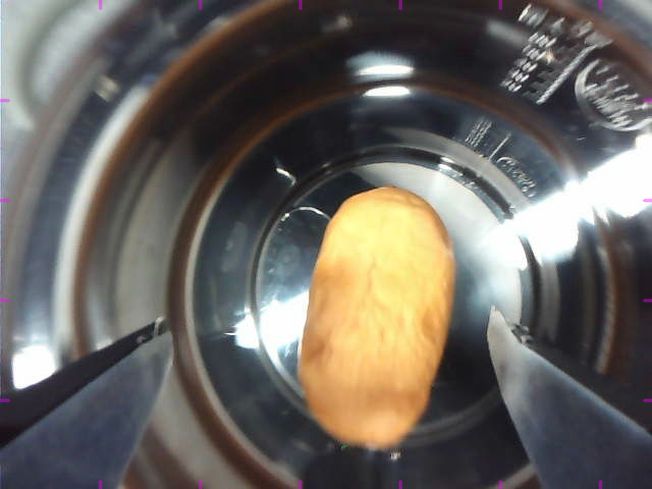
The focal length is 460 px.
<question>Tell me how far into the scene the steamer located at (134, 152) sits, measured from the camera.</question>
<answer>14.3 cm</answer>
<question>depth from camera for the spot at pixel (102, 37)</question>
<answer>13.0 cm</answer>
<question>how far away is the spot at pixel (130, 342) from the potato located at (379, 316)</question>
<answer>7.5 cm</answer>
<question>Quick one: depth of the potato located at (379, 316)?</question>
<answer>15.1 cm</answer>
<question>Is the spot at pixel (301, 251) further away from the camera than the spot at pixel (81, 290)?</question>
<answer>Yep</answer>
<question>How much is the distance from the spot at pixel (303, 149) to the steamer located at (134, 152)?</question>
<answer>8.5 cm</answer>
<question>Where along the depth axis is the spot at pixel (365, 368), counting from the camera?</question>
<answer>15.0 cm</answer>
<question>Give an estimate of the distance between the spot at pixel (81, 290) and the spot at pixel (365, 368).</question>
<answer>9.0 cm</answer>
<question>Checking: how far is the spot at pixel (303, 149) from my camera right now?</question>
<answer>21.1 cm</answer>
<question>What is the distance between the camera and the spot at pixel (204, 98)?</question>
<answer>15.3 cm</answer>
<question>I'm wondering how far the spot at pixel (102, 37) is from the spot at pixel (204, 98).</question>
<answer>3.4 cm</answer>
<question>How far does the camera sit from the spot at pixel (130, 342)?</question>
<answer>11.1 cm</answer>
